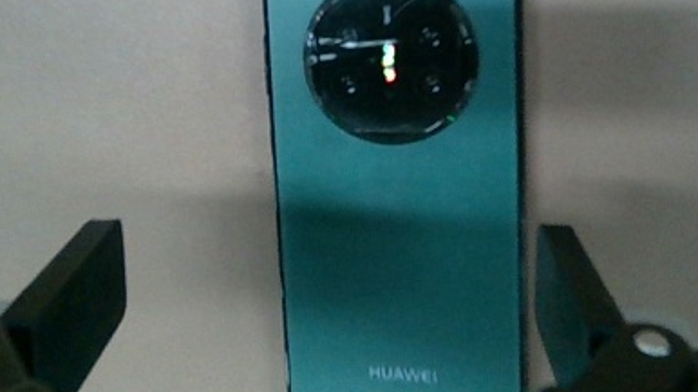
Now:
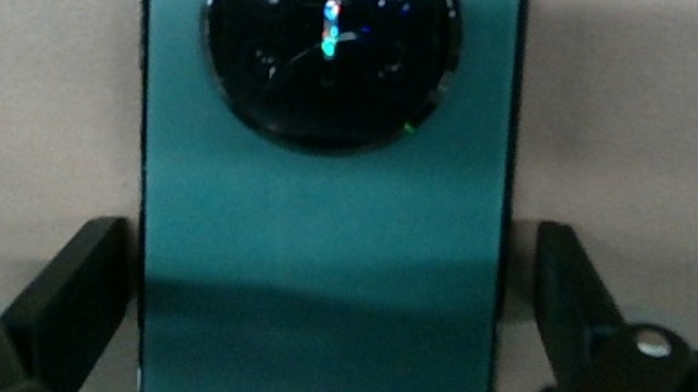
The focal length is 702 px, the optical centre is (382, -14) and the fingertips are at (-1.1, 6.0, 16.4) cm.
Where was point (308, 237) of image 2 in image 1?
[386, 200]
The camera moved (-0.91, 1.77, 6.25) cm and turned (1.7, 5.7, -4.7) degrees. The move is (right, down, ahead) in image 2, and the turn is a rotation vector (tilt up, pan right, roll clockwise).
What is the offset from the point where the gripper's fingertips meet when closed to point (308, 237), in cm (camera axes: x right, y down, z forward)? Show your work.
In image 1: (386, 200)
Lens distortion: small
Corrected for the turn = (386, 200) rotated by (-1.7, -5.7, 4.7) degrees = (297, 221)
Parallax in y = 221 - 237 = -16 px
Pixels from centre = 221 - (-14) = 235 px
Depth = (focal length · move down - pixels from centre · move ahead) / parallax = (702 · 1.77 - 235 · 6.25) / (-16) = (1242.54 - 1468.75) / (-16) = -226.21 / (-16) = 14.1 cm
Right of the camera = (x - centre x) · depth / focal length = (308 - 382) · 14.1 / 702 = -1.5 cm
Down from the camera = (y - centre y) · depth / focal length = (237 - (-14)) · 14.1 / 702 = 5.0 cm
From the fingertips = (right, down, depth) - fingertips = (-1.5, 5.0, 14.1) - (-1.1, 6.0, 16.4) = (-0.4, -1.0, -2.3) cm
Is that point where the fingertips would close? maybe
